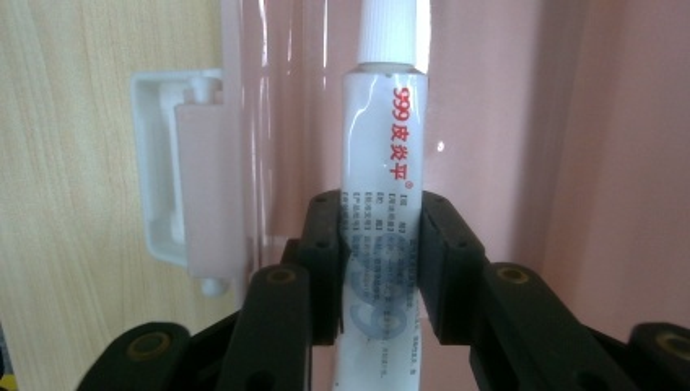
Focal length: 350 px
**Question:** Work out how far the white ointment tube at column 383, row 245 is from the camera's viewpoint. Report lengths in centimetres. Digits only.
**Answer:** 9.0

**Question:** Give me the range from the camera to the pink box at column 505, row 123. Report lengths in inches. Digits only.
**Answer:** 7.4

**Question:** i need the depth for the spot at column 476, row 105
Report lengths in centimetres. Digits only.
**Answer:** 18.4

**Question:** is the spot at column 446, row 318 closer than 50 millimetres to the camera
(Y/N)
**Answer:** N

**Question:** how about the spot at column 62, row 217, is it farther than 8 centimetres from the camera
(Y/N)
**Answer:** Y

